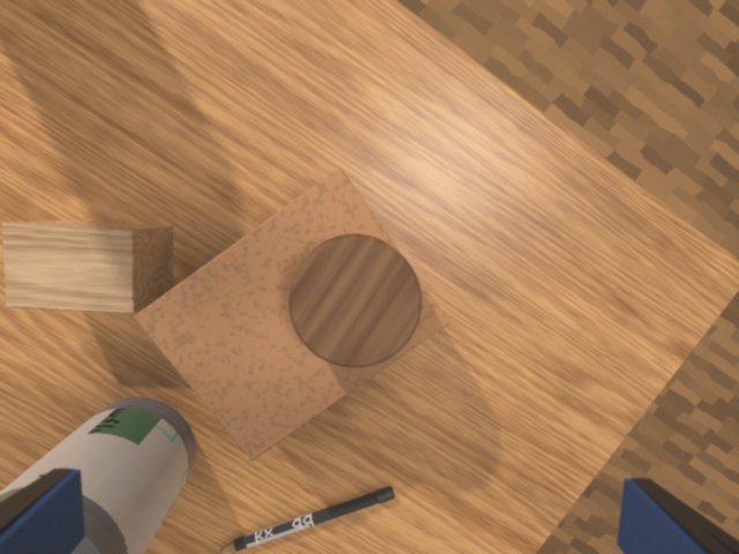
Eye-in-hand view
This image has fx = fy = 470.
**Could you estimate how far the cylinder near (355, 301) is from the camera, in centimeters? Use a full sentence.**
Relative to the camera, the cylinder near (355, 301) sits at a depth of 17.2 centimeters.

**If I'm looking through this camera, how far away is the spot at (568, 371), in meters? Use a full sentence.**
Looking through the camera, the spot at (568, 371) is about 0.277 meters away.

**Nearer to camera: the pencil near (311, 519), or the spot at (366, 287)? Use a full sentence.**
Of the pencil near (311, 519) and the spot at (366, 287), the camera is closer to the spot at (366, 287).

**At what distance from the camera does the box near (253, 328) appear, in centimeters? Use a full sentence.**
Measured from the camera, the box near (253, 328) is 19.4 centimeters away.

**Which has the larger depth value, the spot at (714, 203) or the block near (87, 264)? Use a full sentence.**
Looking at the spot at (714, 203) and the block near (87, 264), the one further back is the spot at (714, 203).

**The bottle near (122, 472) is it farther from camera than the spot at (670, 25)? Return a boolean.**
false

